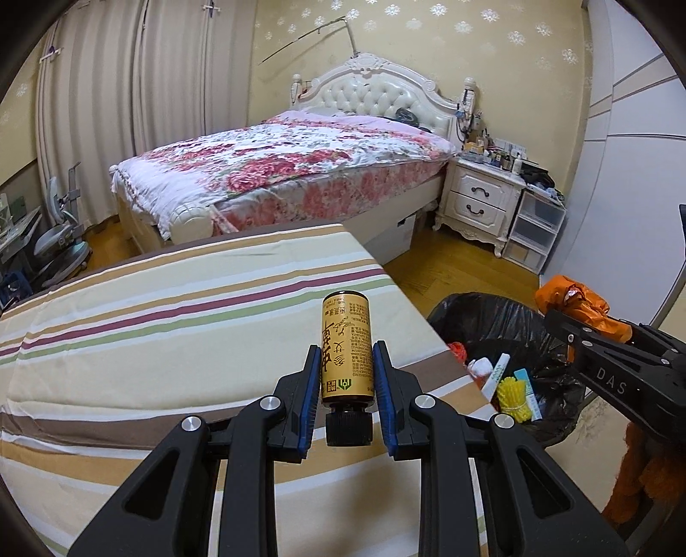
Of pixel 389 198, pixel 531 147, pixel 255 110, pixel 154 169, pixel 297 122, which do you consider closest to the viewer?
pixel 154 169

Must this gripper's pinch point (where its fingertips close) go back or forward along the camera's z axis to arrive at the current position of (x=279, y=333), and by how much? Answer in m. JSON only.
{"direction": "forward", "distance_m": 0.090}

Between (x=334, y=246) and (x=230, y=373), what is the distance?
20.7 centimetres

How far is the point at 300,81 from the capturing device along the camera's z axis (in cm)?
216.2

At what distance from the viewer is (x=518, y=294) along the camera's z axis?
50.87 inches

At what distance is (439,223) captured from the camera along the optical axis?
174.4 centimetres

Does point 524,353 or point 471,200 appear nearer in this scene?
point 524,353

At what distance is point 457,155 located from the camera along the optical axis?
4.907ft

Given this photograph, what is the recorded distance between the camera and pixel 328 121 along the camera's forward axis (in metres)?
1.772

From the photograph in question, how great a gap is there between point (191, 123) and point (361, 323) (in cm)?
303.2

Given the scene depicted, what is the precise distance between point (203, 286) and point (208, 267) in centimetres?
3.7

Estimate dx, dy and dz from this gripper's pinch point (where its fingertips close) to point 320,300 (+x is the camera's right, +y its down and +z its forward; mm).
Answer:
(-26, -23, 125)

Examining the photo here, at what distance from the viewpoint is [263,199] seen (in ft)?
1.907

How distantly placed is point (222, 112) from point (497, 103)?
2.716 meters

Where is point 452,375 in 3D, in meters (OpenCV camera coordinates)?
(0.086, 0.071, 0.193)

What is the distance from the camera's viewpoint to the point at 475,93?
1.410 meters

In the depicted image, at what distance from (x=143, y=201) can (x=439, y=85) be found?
2125 millimetres

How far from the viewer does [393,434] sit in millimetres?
69

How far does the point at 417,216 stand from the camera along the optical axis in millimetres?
1550

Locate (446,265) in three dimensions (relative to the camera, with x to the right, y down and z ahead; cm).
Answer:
(58.8, -13.1, 146.5)

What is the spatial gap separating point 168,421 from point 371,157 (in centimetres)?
97.7

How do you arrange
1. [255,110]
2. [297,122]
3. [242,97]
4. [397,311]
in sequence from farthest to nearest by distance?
[255,110]
[242,97]
[297,122]
[397,311]

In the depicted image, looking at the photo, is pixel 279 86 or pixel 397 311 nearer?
pixel 397 311

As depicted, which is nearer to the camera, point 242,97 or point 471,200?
point 471,200

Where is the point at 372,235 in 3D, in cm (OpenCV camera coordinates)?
(11.5, -23.1, 114.3)

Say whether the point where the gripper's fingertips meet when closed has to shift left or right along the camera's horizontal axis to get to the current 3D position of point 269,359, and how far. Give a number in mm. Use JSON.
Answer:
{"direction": "left", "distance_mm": 62}

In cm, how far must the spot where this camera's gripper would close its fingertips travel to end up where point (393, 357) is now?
8.9
